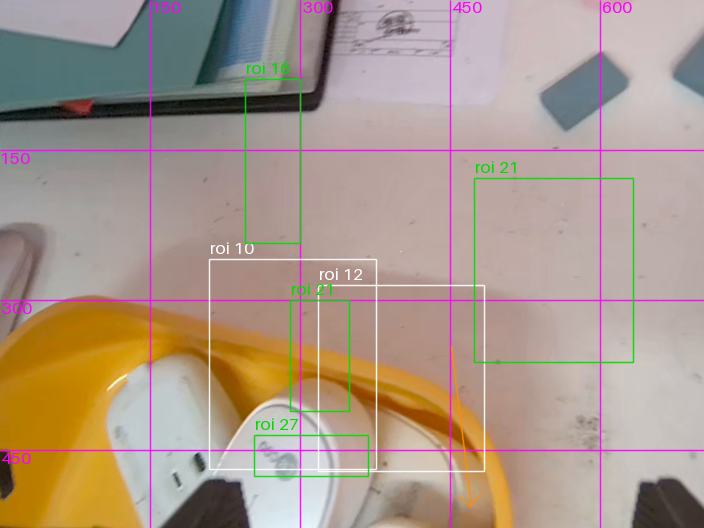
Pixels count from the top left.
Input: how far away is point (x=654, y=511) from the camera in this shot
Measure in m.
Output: Roughly 0.086 m from the viewpoint.
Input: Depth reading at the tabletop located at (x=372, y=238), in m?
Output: The depth is 0.320 m.
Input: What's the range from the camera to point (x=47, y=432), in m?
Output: The depth is 0.334 m.
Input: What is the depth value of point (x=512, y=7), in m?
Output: About 0.338 m from the camera.
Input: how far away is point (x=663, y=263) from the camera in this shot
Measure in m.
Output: 0.260 m from the camera.
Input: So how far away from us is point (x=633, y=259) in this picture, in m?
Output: Approximately 0.265 m.
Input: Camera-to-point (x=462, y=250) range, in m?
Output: It's roughly 0.299 m from the lens.
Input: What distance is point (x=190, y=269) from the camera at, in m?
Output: It's about 0.355 m away.
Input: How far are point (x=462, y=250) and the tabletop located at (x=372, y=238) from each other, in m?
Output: Straight line: 0.054 m.
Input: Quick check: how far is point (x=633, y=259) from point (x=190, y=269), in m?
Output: 0.257 m or so.
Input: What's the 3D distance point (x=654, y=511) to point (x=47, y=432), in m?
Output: approx 0.324 m
